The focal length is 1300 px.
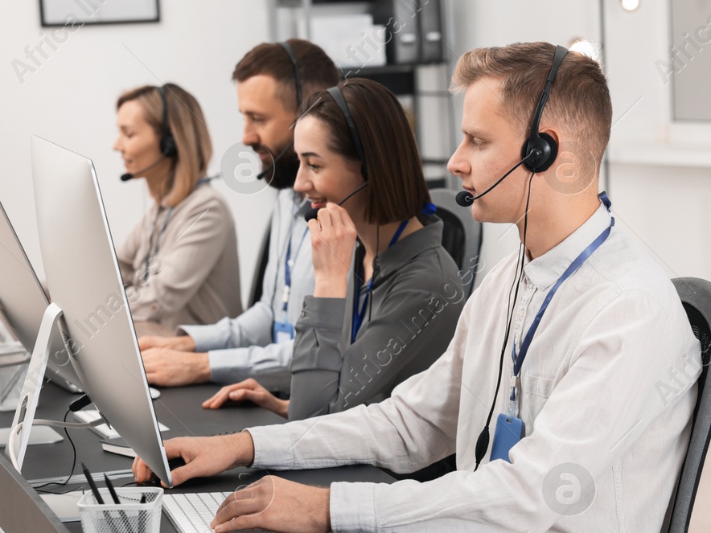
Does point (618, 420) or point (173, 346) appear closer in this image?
point (618, 420)

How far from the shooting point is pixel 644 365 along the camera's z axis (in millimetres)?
1462

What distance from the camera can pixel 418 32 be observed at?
5324 millimetres

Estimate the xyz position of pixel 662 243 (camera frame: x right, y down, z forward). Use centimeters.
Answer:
(123, -9, 514)

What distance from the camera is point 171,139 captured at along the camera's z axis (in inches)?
132

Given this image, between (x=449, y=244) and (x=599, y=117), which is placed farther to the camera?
(x=449, y=244)

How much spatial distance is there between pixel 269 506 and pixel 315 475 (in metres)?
0.28

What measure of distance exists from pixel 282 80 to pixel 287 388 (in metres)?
0.74

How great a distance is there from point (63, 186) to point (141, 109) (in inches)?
74.0

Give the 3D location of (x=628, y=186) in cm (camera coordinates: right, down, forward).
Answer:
(112, -33, 527)

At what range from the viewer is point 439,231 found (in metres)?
2.28

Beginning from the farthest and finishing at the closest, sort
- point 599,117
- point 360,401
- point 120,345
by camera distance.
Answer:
point 360,401 > point 599,117 > point 120,345

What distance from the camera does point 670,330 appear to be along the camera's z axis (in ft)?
4.90

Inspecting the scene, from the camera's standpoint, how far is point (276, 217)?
9.98 ft

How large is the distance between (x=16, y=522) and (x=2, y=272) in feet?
2.31

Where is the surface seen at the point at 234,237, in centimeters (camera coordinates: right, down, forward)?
(-31, -7, 332)

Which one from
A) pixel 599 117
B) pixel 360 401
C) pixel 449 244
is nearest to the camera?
pixel 599 117

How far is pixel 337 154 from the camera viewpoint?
2.26 m

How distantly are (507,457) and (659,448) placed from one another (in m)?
0.20

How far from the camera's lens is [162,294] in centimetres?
322

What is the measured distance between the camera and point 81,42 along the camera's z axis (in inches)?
200

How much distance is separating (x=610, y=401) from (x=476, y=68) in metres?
0.50

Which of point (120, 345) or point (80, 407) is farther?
point (80, 407)
